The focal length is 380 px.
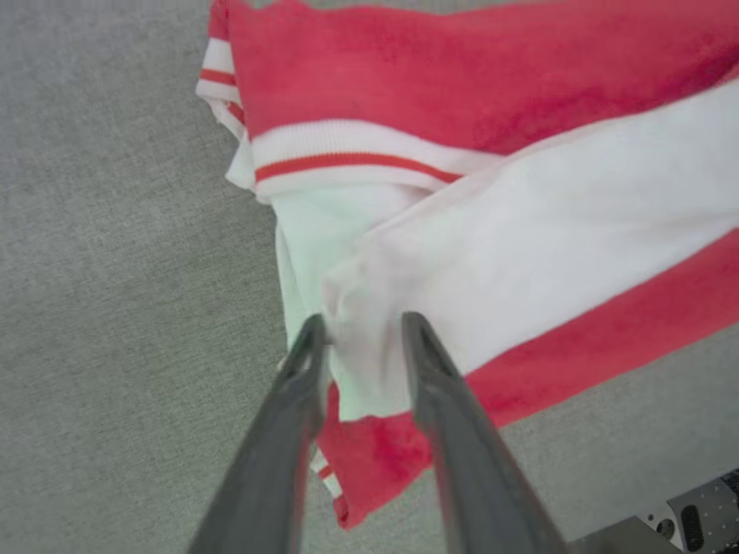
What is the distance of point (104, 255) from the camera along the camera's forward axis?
13.6 centimetres

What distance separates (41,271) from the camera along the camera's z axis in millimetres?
135

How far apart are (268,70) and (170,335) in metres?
0.100

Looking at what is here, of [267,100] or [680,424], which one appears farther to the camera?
[680,424]

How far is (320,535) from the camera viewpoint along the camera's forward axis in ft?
0.518

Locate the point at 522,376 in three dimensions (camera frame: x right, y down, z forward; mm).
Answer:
(61, 40, 152)

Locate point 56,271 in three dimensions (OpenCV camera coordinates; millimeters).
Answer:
(-115, -2, 135)

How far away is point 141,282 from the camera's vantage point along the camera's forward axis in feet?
0.451

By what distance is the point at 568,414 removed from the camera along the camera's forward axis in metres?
0.164

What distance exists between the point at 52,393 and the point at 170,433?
46mm

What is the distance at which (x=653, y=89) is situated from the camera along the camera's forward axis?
5.82 inches

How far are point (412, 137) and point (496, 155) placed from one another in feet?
0.112

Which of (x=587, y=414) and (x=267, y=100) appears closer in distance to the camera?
(x=267, y=100)

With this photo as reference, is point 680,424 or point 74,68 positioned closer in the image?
point 74,68

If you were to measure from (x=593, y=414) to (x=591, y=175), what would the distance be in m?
0.104

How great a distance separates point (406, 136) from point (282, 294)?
7.2 cm

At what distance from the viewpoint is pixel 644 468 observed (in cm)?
17.4

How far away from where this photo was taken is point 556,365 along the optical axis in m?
0.154

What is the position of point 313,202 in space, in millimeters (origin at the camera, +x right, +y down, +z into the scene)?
(-18, -24, 122)

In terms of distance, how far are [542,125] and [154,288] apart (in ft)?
0.519

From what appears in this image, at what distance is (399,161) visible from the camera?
12.5 cm
